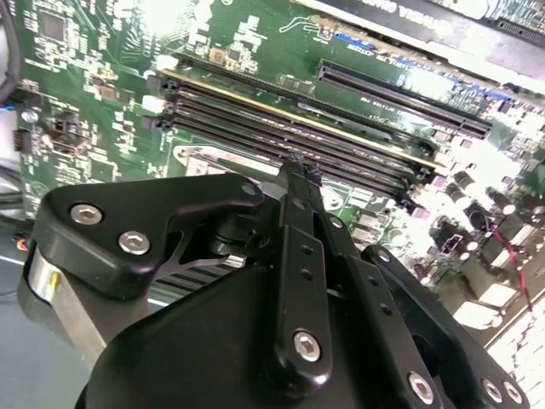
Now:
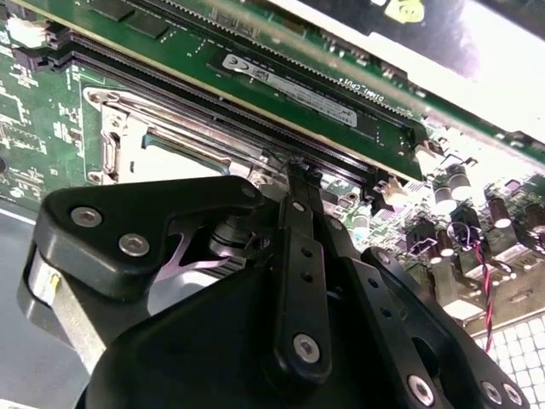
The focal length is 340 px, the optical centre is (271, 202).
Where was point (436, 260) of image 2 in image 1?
[465, 255]
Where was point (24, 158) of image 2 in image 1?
hidden
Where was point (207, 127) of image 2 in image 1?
[271, 165]
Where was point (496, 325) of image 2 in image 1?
[532, 298]
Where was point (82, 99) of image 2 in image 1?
[170, 157]
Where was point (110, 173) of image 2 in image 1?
hidden
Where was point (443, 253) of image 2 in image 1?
[469, 247]
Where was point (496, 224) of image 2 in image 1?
[504, 211]
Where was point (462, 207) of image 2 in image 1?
[474, 206]
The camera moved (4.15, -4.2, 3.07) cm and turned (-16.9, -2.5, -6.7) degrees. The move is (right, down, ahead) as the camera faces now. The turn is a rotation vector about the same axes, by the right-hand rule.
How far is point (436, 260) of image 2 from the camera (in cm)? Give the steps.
Same point in image 1: (465, 255)
Lens distortion: small
With the camera's turn undone = (465, 255) rotated by (16.9, 2.5, 6.7) degrees = (481, 178)
Disparity in y = 178 - 260 = -82 px
Pixels from centre = 178 - 202 = -24 px
Depth = (focal length · move down - pixels from centre · move ahead) / disparity = (340 · (-4.2) - (-24) · 3.07) / (-82) = (-1428 - (-73.68)) / (-82) = -1354.32 / (-82) = 16.5 cm
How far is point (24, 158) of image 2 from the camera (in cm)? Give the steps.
Same point in image 1: hidden, so can't triangulate
Depth ≈ 18.9 cm
